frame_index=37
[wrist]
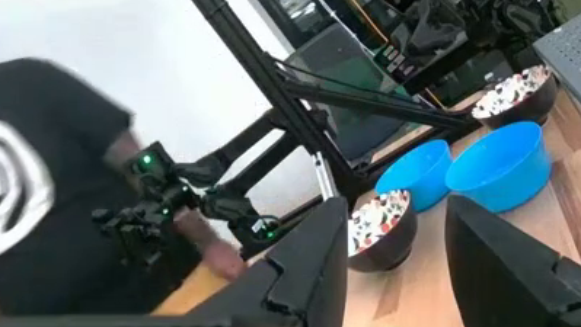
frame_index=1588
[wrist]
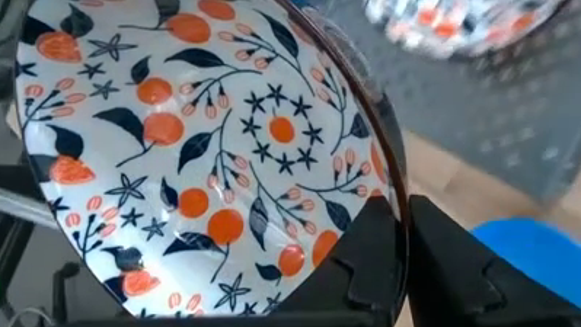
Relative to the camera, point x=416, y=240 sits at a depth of 3.3 inches.
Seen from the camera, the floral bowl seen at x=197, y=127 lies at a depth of 6.3 inches.
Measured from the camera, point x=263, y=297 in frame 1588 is 6.2 inches away.
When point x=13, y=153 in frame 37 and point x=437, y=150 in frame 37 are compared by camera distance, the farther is point x=13, y=153 in frame 37.
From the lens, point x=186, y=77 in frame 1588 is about 6.0 inches away.
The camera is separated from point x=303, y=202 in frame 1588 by 6.1 inches.
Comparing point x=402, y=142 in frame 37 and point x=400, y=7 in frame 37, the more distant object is point x=402, y=142 in frame 37.
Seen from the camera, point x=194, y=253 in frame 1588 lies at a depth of 6.5 inches.
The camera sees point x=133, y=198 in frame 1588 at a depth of 6.6 inches.
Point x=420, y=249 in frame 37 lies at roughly 21.0 inches from the camera.
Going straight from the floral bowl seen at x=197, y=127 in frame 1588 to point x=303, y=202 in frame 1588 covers 1.7 inches.
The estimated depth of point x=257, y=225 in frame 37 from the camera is 37.9 inches.
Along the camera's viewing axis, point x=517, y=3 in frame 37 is 24.8 inches out.
